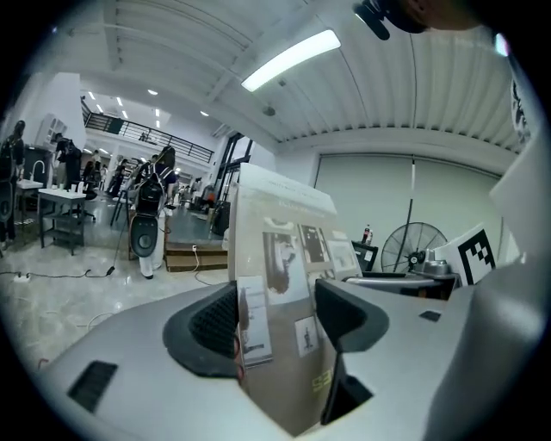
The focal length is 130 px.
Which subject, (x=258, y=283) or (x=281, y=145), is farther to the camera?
(x=281, y=145)

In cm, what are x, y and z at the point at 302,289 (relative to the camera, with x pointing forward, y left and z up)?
(9.8, -2.3, -5.9)

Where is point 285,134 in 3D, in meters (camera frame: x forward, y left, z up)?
(2.505, -0.232, 1.792)

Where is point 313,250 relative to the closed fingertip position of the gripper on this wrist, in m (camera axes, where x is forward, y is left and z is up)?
(0.006, -0.028, 0.023)

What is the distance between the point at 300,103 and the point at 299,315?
2.339m

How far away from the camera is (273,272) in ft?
0.307

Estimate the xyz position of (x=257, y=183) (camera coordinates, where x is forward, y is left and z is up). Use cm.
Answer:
(11.5, 1.5, 3.1)

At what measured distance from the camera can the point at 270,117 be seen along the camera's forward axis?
2035 millimetres

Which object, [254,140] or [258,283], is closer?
[258,283]

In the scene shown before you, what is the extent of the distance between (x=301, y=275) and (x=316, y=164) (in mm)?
2701

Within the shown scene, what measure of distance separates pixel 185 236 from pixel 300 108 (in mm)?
3075

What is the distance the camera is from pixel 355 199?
1.933 meters

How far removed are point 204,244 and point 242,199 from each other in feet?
8.246

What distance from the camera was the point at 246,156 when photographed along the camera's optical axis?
4.504 m

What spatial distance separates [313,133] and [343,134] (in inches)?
23.63

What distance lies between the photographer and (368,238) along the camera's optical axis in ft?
4.098

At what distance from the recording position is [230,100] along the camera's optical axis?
1.684 m

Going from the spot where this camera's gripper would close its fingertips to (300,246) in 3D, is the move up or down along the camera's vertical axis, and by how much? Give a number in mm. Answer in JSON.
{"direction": "up", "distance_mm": 28}

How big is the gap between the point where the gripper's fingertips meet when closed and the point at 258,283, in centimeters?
3.3

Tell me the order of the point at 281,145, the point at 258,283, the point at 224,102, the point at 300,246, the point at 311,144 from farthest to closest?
the point at 281,145
the point at 311,144
the point at 224,102
the point at 300,246
the point at 258,283

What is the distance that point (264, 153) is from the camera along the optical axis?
340.0 cm

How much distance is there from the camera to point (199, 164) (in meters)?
6.033

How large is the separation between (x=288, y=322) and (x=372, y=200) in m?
2.286

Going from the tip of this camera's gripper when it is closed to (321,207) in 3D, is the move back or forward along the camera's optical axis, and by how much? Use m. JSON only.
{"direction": "forward", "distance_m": 0.030}

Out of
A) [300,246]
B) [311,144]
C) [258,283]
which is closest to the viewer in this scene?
[258,283]

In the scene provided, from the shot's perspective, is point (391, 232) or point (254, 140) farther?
point (254, 140)

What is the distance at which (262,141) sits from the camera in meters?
2.655
